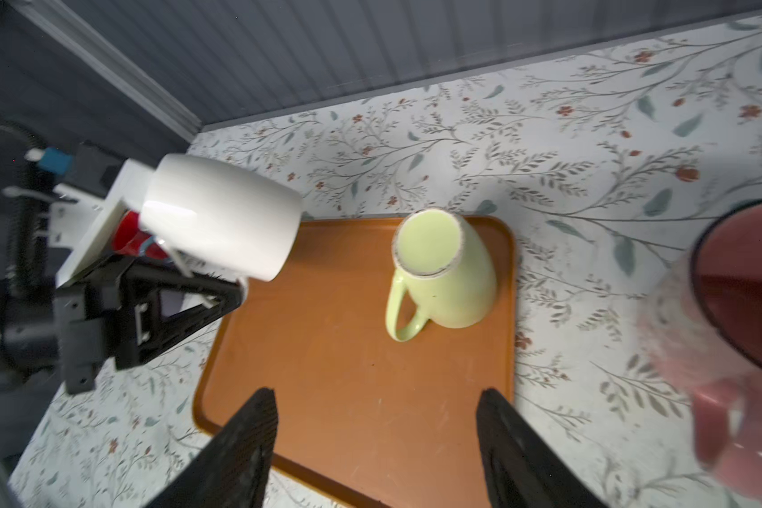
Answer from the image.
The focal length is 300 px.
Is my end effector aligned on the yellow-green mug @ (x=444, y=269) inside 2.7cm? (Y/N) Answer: N
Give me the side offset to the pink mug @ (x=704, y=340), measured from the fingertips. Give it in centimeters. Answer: 15.7cm right
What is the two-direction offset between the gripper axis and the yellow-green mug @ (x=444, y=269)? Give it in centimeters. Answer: 4.5cm right, then 2.9cm down
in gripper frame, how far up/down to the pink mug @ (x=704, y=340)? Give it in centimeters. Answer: 2.0cm down
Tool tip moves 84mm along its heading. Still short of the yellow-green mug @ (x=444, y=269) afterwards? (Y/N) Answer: Y
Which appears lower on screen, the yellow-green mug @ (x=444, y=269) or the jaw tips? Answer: the jaw tips
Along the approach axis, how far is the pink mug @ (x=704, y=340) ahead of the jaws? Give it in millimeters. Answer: around 48mm
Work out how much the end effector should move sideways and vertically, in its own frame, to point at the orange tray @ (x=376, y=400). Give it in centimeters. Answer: 0.5cm left, then 18.3cm down
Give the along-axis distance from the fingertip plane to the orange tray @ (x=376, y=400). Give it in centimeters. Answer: around 13.6cm
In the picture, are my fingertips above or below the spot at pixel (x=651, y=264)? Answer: below
